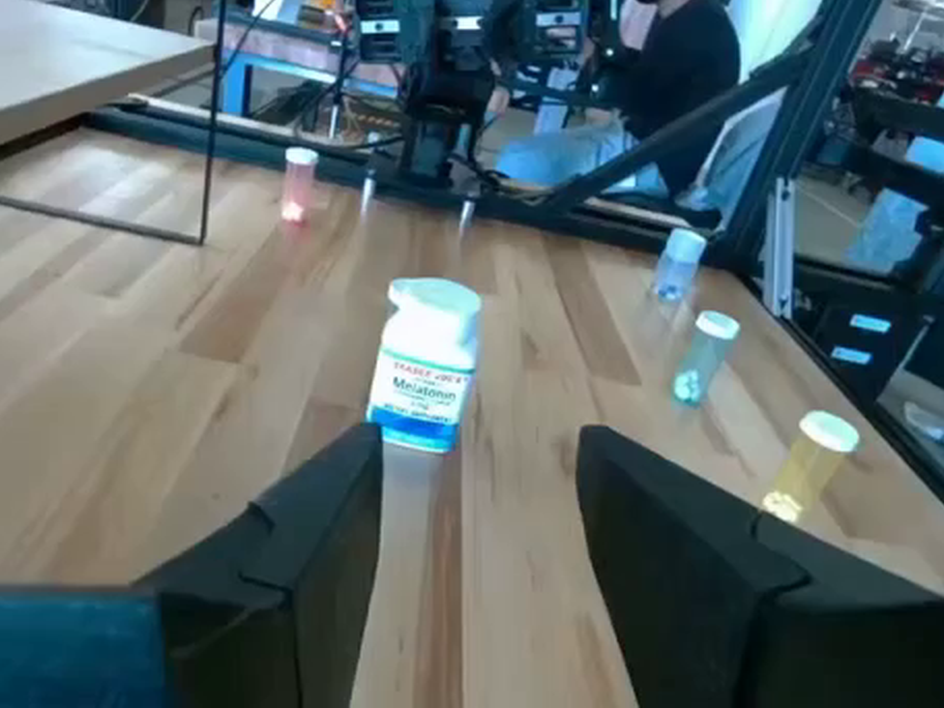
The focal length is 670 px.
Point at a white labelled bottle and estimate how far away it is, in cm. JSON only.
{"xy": [425, 367], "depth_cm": 33.1}
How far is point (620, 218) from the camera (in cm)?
77.1
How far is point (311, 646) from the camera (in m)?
0.062
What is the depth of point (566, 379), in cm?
45.8
